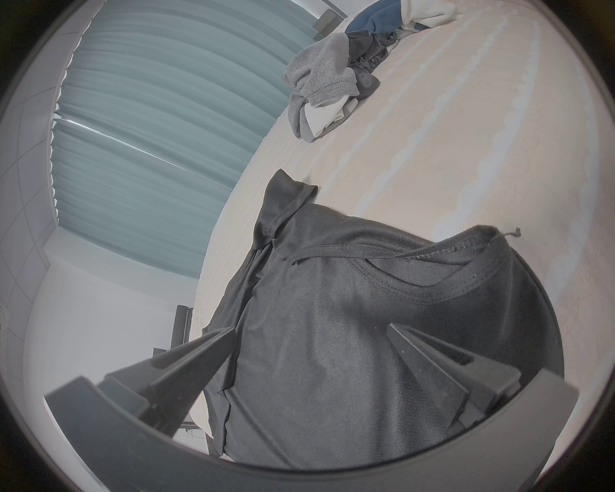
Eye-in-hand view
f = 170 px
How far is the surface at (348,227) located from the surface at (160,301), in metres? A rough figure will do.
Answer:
Approx. 2.72 metres
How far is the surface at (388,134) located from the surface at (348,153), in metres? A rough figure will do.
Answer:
Approx. 0.06 metres
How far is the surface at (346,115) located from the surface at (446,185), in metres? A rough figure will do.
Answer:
Approx. 0.22 metres
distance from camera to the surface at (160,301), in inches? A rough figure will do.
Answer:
Approx. 69 inches
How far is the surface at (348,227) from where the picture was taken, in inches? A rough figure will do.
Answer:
Approx. 6 inches
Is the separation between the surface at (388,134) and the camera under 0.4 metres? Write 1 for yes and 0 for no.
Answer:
1
